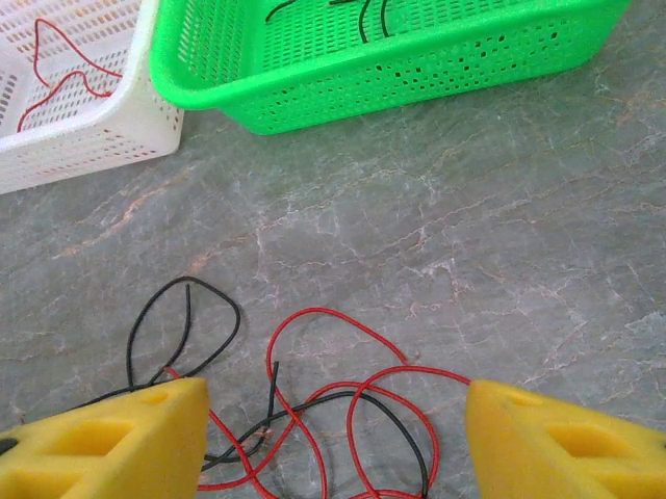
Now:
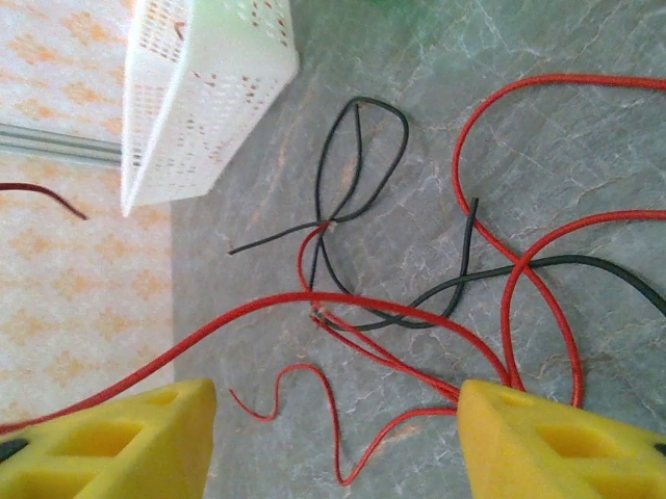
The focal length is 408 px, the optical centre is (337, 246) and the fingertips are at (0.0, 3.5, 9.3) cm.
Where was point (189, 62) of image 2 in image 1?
[102, 119]
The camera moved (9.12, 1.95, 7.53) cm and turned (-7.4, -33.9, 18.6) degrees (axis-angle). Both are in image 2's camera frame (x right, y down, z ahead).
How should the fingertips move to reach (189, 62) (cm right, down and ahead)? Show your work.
In image 1: (102, 119)
Lens distortion: small
Corrected for the turn = (102, 119) rotated by (7.4, 33.9, -18.6) degrees = (327, 120)
Disparity in x = 327 - 189 = 138 px
Pixels from centre = 327 - 337 = -10 px
Depth = (focal length * move right - pixels from centre * move ahead) / disparity = (408 * 9.12 - (-10) * 7.53) / 138 = (3720.96 - (-75.3)) / 138 = 3796.26 / 138 = 27.5 cm
Right of the camera = (x - centre x) * depth / focal length = (189 - 337) * 27.5 / 408 = -10.0 cm
Down from the camera = (y - centre y) * depth / focal length = (62 - 246) * 27.5 / 408 = -12.4 cm
From the fingertips = (right, down, depth) - fingertips = (-10.0, -12.4, 27.5) - (0.0, 3.5, 9.3) = (-10.0, -15.9, 18.2) cm
Between the fingers? no
